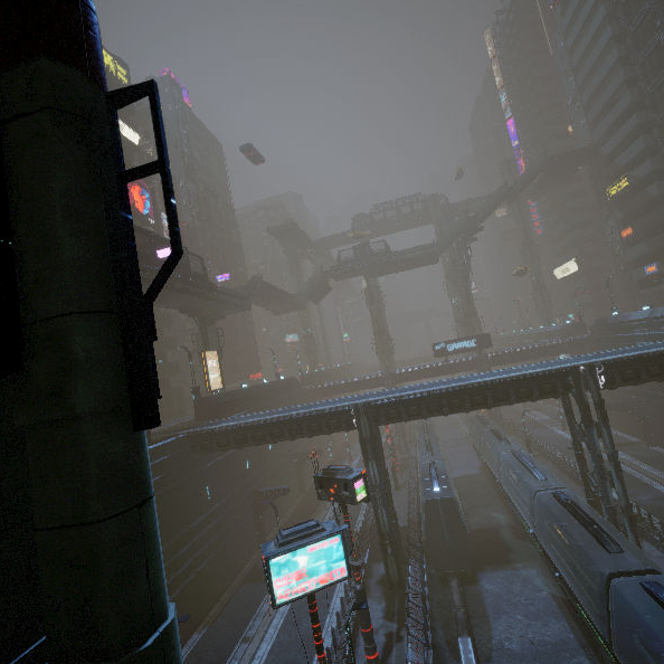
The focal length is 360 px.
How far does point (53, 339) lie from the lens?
3.30m

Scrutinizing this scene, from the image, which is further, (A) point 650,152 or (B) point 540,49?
(B) point 540,49

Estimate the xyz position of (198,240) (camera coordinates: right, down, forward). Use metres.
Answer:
(-19.41, -13.34, 52.65)

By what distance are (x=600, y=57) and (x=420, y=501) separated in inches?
2400

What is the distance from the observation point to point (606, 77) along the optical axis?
4595cm

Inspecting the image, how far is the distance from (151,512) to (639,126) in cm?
6127

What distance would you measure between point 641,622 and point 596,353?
15711 mm

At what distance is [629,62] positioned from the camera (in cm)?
4278

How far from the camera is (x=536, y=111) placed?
70.2m

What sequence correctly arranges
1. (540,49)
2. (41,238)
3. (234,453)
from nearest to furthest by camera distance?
(41,238)
(234,453)
(540,49)

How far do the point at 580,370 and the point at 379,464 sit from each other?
1463cm

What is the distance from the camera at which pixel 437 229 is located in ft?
237

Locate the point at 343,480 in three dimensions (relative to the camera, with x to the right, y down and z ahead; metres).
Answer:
(0.60, 7.11, 17.29)

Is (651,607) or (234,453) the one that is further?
(234,453)

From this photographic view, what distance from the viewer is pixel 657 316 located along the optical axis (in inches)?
1293

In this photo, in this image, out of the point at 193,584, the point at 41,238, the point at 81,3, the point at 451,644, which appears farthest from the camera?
the point at 193,584

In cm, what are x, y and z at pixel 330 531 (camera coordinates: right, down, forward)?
(-3, 657, 1191)

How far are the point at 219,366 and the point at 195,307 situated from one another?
673 cm

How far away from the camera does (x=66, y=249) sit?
3324mm

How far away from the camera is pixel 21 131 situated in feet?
11.5

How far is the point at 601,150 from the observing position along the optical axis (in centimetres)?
4961

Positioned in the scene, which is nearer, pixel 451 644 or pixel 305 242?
pixel 451 644

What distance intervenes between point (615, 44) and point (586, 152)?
12794 millimetres
